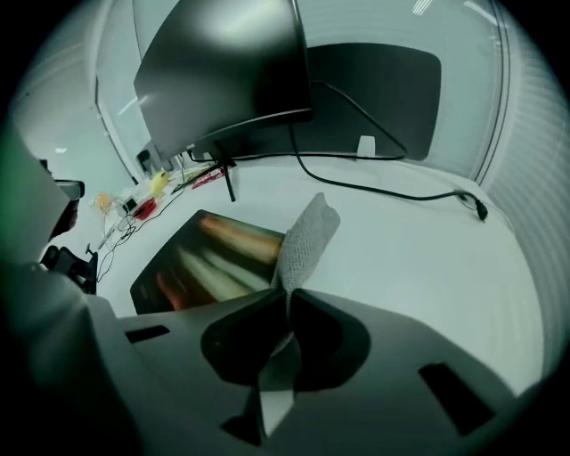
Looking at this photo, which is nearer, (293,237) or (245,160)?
(293,237)

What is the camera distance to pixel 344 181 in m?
0.231

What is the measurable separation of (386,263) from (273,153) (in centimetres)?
40.2

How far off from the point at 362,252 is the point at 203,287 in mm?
189

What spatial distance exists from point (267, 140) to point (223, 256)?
350 mm

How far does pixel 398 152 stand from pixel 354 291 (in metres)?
0.321

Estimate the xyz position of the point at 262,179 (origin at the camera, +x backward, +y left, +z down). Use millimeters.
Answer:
(-294, 57, -102)

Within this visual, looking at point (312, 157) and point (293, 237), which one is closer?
point (293, 237)

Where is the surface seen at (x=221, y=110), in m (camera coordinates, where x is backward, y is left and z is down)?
(-0.177, 0.114, -0.196)

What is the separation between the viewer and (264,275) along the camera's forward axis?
0.138 metres

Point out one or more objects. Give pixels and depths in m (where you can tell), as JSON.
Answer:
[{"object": "grey cloth", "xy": [307, 239], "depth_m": 0.125}, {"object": "black cable", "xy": [391, 191]}]

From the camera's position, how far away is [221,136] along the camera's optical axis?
0.218m

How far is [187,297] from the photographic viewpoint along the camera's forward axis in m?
0.130

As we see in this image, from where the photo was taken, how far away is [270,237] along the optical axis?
0.566 feet

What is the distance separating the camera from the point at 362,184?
0.216 metres

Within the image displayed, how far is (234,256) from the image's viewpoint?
163mm

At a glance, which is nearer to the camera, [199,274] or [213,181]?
[199,274]

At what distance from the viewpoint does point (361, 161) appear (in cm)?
27.6
